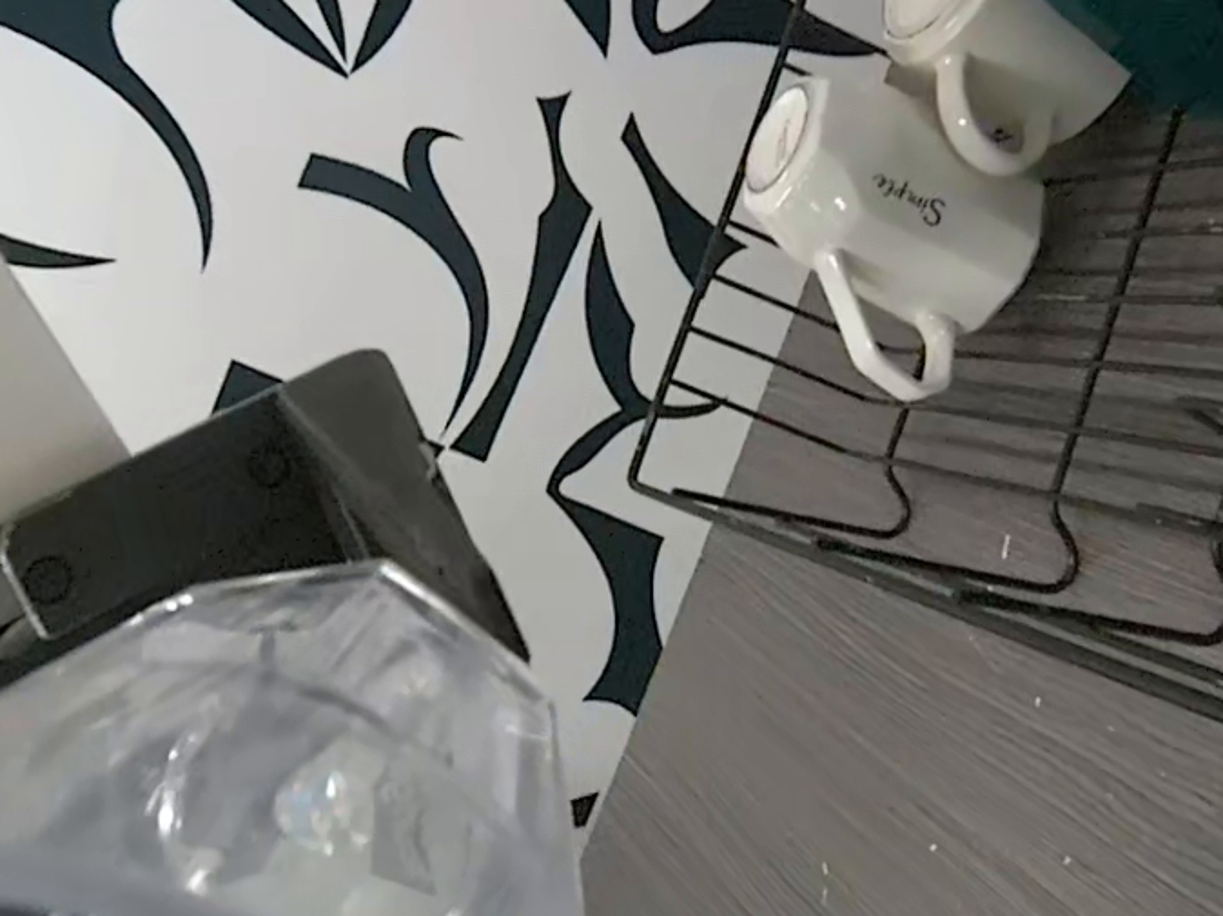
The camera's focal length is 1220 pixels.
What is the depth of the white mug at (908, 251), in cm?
49.8
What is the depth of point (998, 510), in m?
0.52
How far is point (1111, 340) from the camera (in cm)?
49.4
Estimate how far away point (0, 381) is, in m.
0.20
